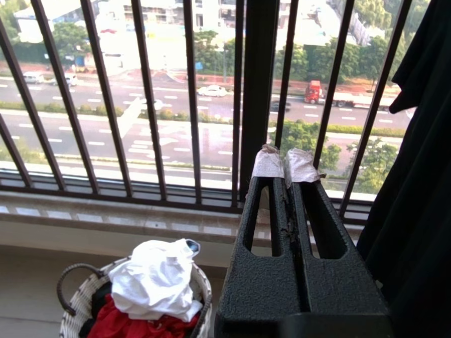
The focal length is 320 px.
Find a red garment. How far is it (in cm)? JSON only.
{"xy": [116, 327], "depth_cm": 79.1}
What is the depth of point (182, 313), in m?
0.786
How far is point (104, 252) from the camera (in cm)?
138.8
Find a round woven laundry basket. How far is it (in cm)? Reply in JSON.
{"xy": [76, 307], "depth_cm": 84.7}
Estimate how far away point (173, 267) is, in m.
0.848
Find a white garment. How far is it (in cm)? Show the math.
Position in the image: (152, 293)
Edges: (111, 283), (190, 280)
Size in the image = sqrt((190 - 111)^2 + (283 - 280)^2) = 79 px
Real size: about 19.1 cm
Depth = focal length * real size / size in the image = 320 * 19.1 / 79 = 77.4 cm
